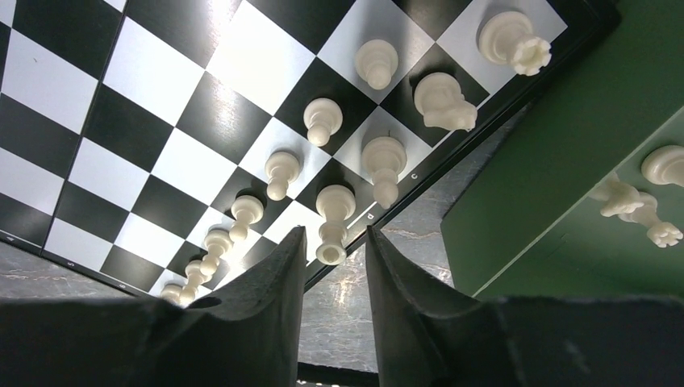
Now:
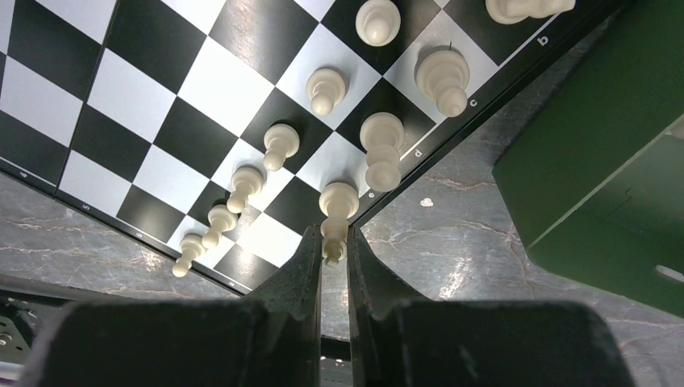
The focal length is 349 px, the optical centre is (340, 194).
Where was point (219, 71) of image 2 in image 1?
[187, 154]
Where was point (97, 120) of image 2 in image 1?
[78, 193]
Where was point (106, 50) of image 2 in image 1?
[83, 138]
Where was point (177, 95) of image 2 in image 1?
[150, 173]
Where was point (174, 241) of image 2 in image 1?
[155, 291]
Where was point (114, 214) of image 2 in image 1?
[98, 269]
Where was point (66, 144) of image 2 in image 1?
[50, 213]
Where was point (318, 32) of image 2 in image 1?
[272, 124]
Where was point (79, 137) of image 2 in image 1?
[62, 207]
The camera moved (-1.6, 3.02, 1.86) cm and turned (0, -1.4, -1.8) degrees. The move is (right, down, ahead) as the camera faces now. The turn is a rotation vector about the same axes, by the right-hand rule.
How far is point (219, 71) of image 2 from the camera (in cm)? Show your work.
Same point in image 1: (187, 154)
Lens distortion: small
Without the rotation = (187, 154) rotated by (0, 1.4, 1.8) degrees = (198, 150)
Shift in y = 150 - 71 = 79 px
Pixels from centre = 150 - 194 = -44 px
Depth = (focal length × move down - pixels from centre × move ahead) / shift = (349 × 3.02 - (-44) × 1.86) / 79 = (1053.98 - (-81.84)) / 79 = 1135.82 / 79 = 14.4 cm
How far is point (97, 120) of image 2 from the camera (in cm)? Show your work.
Same point in image 1: (78, 193)
Lens distortion: small
Without the rotation = (78, 193) rotated by (0, 1.4, 1.8) degrees = (91, 185)
Shift in y = 185 - 120 = 65 px
Pixels from centre = 185 - 194 = -9 px
Depth = (focal length × move down - pixels from centre × move ahead) / shift = (349 × 3.02 - (-9) × 1.86) / 65 = (1053.98 - (-16.74)) / 65 = 1070.72 / 65 = 16.5 cm
